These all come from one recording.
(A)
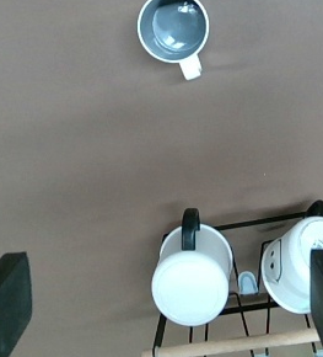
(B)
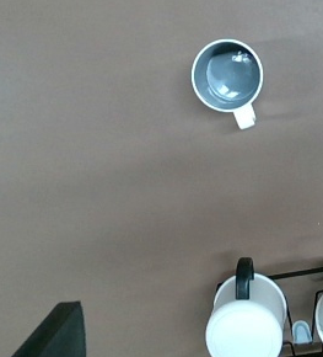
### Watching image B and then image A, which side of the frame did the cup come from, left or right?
right

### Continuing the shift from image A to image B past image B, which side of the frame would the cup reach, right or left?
right

